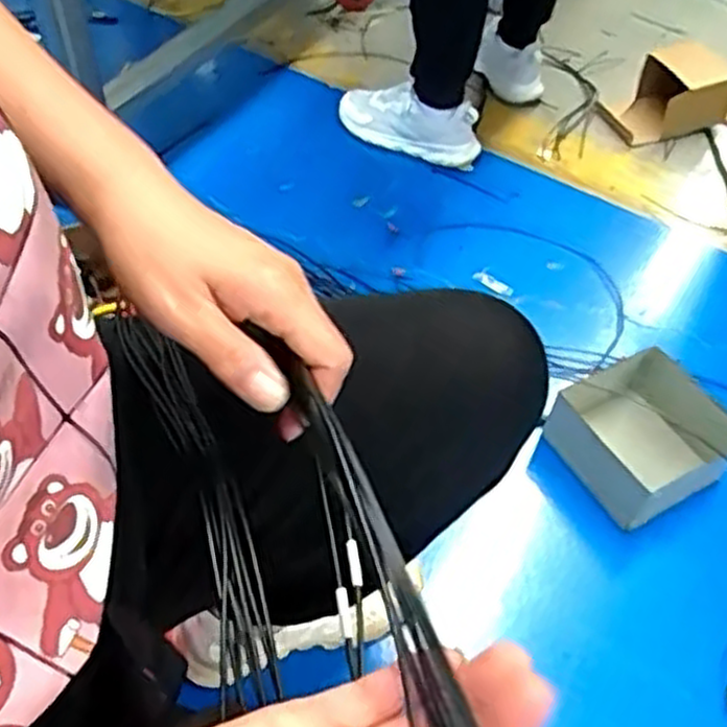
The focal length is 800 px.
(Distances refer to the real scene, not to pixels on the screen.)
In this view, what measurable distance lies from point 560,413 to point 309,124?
0.710 metres

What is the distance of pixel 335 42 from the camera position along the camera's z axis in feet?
4.861

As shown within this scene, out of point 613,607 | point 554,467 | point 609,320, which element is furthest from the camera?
point 609,320

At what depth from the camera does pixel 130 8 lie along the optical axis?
58.89 inches

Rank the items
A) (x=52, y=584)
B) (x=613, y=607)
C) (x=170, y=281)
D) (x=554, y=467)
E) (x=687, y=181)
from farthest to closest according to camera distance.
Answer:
(x=687, y=181)
(x=554, y=467)
(x=613, y=607)
(x=170, y=281)
(x=52, y=584)

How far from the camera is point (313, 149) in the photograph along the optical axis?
53.00 inches

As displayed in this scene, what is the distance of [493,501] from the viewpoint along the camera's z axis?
107.6cm

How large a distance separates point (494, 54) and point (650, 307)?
52.2 centimetres

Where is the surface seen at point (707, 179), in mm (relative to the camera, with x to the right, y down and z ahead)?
(549, -295, 1297)

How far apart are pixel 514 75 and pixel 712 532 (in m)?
0.813

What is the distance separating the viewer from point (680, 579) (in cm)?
88.1

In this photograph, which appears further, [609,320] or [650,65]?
[650,65]

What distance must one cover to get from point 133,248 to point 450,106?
97.0 centimetres

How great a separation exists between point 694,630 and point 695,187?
2.409 ft

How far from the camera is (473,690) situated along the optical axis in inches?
11.06

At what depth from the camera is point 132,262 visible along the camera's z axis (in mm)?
337

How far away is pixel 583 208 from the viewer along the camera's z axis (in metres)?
1.245

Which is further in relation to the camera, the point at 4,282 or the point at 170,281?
the point at 170,281

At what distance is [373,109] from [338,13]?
1.230ft

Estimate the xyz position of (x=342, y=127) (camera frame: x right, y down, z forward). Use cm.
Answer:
(-3.6, -39.5, 133.2)

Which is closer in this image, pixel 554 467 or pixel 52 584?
pixel 52 584

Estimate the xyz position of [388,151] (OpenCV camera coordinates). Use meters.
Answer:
(0.039, -0.340, 1.281)

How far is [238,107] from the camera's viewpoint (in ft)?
4.699
